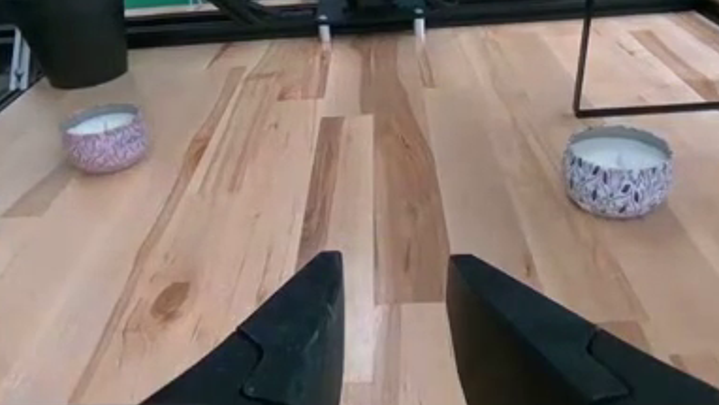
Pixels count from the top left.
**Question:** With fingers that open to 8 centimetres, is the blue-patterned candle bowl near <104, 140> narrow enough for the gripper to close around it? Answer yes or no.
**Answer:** Yes.

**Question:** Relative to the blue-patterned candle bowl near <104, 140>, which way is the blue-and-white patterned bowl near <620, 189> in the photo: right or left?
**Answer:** Right.

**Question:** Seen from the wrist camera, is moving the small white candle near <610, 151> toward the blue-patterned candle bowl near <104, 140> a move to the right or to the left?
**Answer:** Left.

